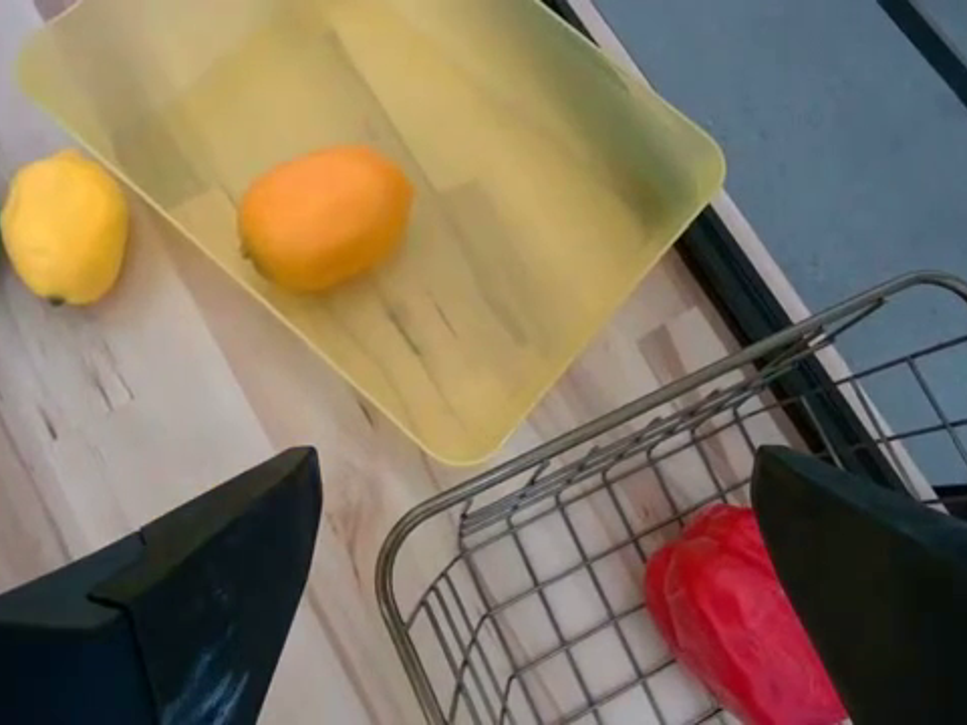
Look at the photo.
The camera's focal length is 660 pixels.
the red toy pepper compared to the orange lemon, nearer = The red toy pepper
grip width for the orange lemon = 2.3 in
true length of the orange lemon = 3.2 in
